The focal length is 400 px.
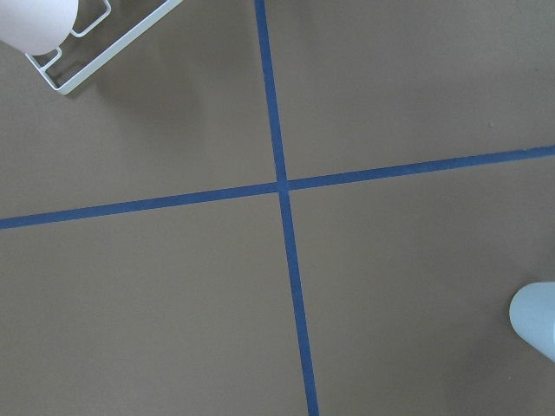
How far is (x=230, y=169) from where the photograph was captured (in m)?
0.392

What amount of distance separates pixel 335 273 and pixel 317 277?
17mm

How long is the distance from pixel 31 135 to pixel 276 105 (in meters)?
0.246

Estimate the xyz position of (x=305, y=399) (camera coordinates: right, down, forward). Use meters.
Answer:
(0.026, 0.179, 0.381)

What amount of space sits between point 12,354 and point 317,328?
30.0 cm

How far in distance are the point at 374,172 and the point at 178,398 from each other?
0.941 feet

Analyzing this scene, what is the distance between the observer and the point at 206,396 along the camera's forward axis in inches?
15.15

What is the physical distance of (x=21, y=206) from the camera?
399 millimetres

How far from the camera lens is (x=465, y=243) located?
0.381 meters

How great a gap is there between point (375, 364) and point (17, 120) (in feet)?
1.392

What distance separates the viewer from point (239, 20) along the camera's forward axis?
39.7 cm

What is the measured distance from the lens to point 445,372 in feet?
1.238

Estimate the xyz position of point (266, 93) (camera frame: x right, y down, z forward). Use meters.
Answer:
(-0.011, -0.114, 0.393)

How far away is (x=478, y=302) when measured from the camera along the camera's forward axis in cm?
37.8

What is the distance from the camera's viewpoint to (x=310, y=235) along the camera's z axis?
1.270 ft

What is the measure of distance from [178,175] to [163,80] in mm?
96

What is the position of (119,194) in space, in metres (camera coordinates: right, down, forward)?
(-0.156, -0.016, 0.396)

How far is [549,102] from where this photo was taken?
15.06 inches
